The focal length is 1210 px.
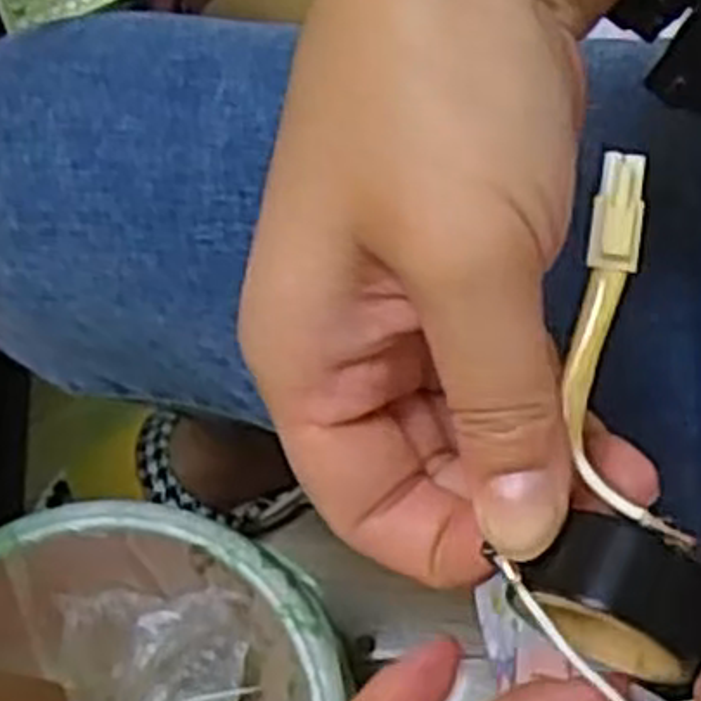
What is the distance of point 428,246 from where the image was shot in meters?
0.221

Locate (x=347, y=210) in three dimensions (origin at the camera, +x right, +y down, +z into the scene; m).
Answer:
(0.000, -0.026, 0.229)

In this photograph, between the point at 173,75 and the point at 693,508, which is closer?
the point at 693,508

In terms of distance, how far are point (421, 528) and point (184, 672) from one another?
47.4cm

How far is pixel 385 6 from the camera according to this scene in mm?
225

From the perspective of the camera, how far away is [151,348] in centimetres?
46.7

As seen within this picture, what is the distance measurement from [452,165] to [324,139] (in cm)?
2.6

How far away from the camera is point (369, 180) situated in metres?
0.224

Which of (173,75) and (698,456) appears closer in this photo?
(698,456)

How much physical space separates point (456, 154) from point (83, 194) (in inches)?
9.74

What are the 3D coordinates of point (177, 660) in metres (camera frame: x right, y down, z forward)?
(-0.097, 0.176, 0.693)

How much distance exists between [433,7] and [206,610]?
0.524 meters

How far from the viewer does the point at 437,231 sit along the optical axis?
22.0cm

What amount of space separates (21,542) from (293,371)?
46.4 cm

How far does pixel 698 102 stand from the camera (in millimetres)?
285

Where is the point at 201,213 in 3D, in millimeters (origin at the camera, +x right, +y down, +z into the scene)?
(-51, -48, 432)

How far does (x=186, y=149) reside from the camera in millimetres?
433

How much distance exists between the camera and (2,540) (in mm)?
667

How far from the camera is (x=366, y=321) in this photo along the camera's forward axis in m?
0.241

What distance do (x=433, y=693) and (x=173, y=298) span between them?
230mm
